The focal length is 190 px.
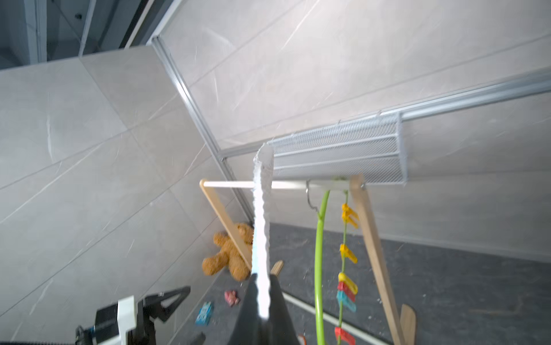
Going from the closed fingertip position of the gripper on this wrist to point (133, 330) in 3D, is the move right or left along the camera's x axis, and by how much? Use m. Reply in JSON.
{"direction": "left", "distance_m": 0.206}

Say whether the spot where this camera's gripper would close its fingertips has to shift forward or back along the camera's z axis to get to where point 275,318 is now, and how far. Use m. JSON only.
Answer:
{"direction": "back", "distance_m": 0.030}

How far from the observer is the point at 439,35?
1.274ft

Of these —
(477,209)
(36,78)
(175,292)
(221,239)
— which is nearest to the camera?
(175,292)

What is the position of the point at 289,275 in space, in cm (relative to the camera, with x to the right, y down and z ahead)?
(9.0, 35.9, 72.5)

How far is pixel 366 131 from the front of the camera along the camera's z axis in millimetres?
527

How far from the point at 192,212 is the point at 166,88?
52.0cm

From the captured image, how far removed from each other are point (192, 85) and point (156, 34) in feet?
0.715

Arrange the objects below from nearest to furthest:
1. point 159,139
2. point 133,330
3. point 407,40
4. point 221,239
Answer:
point 133,330, point 407,40, point 159,139, point 221,239

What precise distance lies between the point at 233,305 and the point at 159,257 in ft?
1.113

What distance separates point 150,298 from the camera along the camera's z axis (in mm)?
352

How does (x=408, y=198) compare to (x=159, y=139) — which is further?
(x=159, y=139)

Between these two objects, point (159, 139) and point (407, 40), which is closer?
point (407, 40)

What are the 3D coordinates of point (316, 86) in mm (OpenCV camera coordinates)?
(151, -239, 574)

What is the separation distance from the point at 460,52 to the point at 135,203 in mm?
999

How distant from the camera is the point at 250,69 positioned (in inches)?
25.93

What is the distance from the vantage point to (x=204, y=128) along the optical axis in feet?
3.081

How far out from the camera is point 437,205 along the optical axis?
562 millimetres

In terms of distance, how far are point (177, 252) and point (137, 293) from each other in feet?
0.581

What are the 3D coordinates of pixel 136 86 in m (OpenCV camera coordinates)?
(-0.504, -0.314, 0.753)

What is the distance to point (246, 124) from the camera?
0.801 m

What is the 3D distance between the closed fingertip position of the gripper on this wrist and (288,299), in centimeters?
65.8

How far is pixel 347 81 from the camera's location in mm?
521

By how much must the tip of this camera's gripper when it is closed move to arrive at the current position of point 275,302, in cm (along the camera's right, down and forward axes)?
(0.3, -0.5, -2.3)

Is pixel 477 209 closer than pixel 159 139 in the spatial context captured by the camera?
Yes

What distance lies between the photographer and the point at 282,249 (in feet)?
2.780

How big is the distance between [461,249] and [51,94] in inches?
50.80
